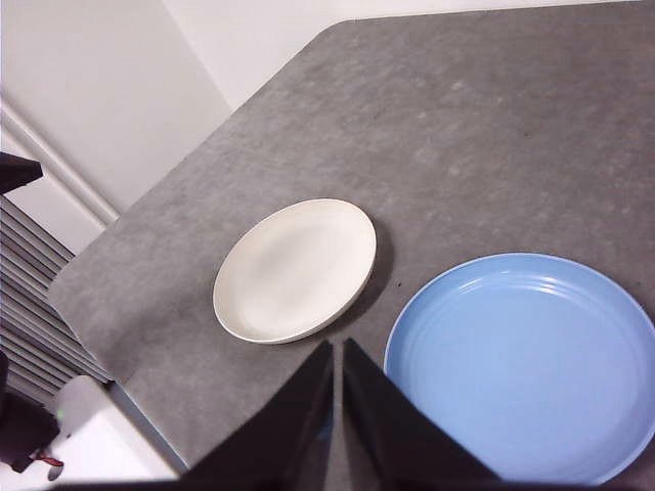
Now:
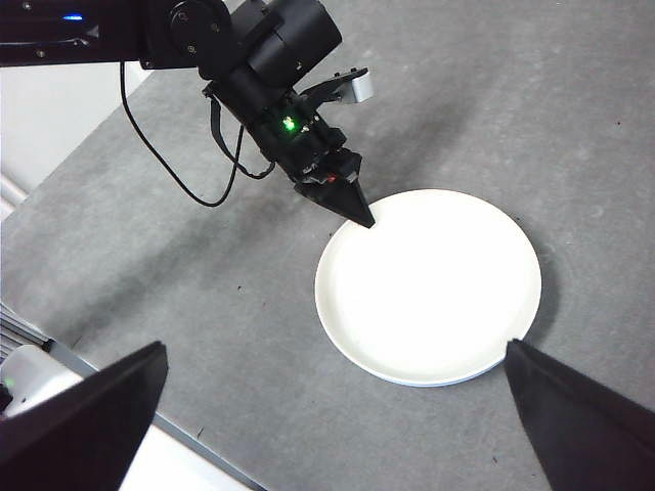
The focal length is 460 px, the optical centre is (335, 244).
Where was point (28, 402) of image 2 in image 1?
[71, 439]
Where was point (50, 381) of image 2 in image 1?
[95, 417]
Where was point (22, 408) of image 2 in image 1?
[65, 445]
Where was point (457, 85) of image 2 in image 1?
[564, 119]
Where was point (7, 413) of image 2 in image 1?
[51, 448]
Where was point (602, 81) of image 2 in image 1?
out of view
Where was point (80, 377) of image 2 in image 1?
[124, 419]
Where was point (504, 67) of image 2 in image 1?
[623, 98]
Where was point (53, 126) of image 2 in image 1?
[154, 159]
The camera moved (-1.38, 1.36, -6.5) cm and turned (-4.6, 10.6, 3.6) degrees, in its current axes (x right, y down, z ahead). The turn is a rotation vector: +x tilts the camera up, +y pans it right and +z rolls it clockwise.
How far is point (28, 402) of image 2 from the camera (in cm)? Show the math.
Same point in image 1: (71, 439)
Lens distortion: small
Corrected for the turn = (71, 439) rotated by (4.6, -10.6, -3.6) degrees = (-31, 440)
Disparity in x = -31 - 28 = -59 px
Pixels from centre = -31 - 335 = -366 px
Depth = (focal length * move right - pixels from centre * move ahead) / disparity = (460 * (-1.38) - (-366) * (-6.5)) / (-59) = (-634.8 - 2379) / (-59) = -3013.8 / (-59) = 51.1 cm
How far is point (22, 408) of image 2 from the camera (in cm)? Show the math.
Same point in image 1: (65, 445)
Lens distortion: small
Corrected for the turn = (65, 445) rotated by (4.6, -10.6, -3.6) degrees = (-38, 447)
Disparity in x = -38 - 22 = -60 px
Pixels from centre = -38 - 335 = -373 px
Depth = (focal length * move right - pixels from centre * move ahead) / disparity = (460 * (-1.38) - (-373) * (-6.5)) / (-60) = (-634.8 - 2424.5) / (-60) = -3059.3 / (-60) = 51.0 cm
